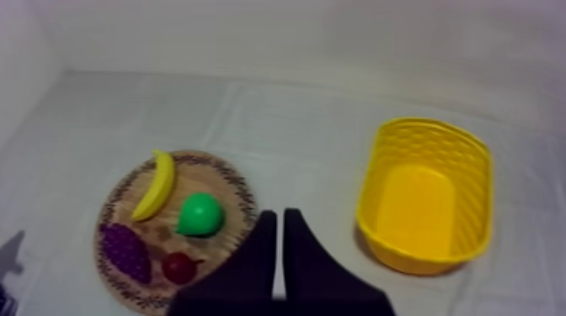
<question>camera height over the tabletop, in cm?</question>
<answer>46.1</answer>
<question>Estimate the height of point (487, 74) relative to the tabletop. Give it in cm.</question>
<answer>9.7</answer>
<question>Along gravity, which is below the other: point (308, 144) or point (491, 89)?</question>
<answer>point (308, 144)</answer>
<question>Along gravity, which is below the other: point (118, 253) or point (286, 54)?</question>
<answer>point (118, 253)</answer>
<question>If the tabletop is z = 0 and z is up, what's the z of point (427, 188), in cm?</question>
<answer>0.0</answer>
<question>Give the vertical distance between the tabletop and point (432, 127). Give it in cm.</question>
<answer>9.0</answer>
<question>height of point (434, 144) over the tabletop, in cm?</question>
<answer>5.6</answer>
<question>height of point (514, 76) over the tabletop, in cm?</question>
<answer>10.6</answer>
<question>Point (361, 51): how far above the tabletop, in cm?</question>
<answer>9.4</answer>
